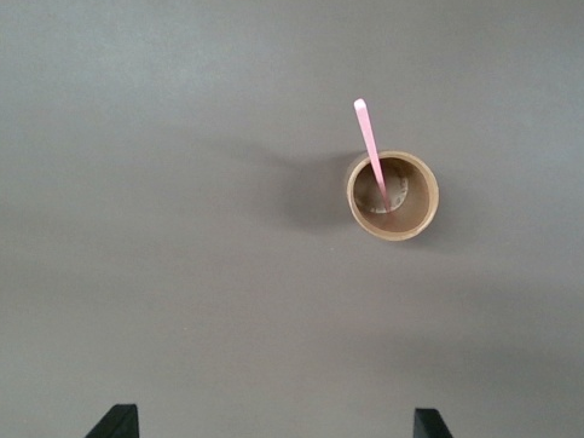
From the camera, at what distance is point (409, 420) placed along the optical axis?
0.586 metres

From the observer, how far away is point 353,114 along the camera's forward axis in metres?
0.530

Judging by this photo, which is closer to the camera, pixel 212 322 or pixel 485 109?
pixel 485 109

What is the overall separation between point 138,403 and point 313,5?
53.6 centimetres

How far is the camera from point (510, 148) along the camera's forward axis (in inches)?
20.52

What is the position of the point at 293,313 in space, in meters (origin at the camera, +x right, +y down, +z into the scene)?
(0.002, 0.118, 0.576)

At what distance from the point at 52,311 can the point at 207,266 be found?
213 millimetres

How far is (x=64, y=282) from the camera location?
59.4cm

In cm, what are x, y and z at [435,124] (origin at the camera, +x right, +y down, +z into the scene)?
(16.1, -10.6, 52.4)

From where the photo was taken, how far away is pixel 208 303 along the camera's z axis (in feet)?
1.912

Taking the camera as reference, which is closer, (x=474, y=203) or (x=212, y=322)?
(x=474, y=203)

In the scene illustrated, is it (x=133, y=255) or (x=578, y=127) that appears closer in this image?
(x=578, y=127)

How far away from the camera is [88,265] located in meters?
0.587

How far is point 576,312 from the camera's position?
545 millimetres

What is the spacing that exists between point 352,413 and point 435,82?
16.40 inches

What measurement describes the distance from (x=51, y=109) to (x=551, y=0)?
0.566 m

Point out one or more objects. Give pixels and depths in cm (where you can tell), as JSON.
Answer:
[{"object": "chopstick", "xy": [370, 149], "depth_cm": 39.1}, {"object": "wooden cup", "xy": [392, 196]}]

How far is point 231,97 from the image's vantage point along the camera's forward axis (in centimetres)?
53.9
